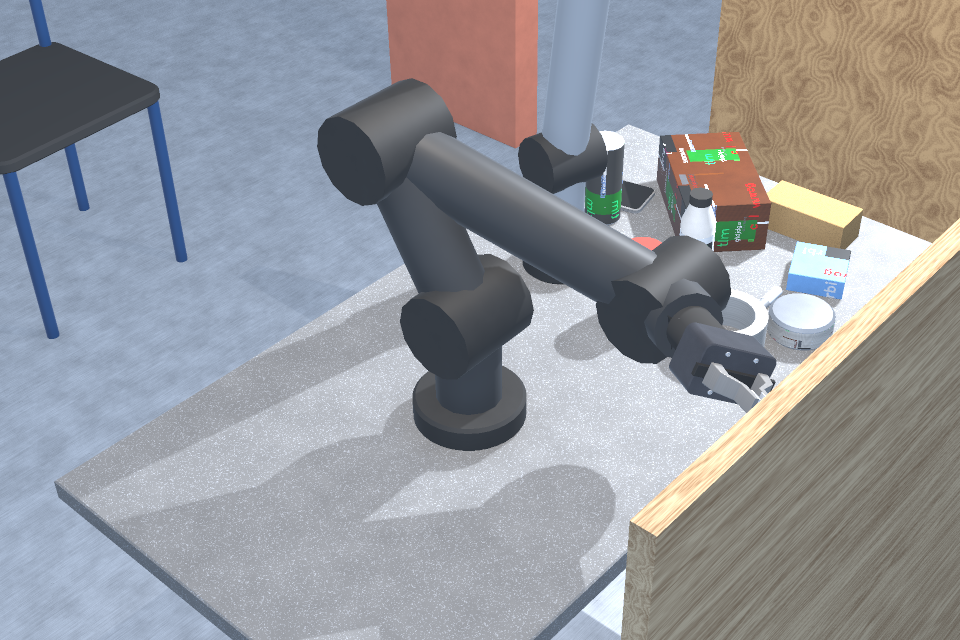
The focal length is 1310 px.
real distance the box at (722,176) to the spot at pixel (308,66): 2.37 m
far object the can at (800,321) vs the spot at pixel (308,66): The spot at pixel (308,66)
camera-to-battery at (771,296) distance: 1.76 m
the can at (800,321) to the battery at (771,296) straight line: 0.09 m
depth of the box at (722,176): 1.89 m
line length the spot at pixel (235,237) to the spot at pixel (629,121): 1.18 m
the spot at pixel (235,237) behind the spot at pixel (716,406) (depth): 1.67 m
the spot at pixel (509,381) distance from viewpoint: 1.60 m
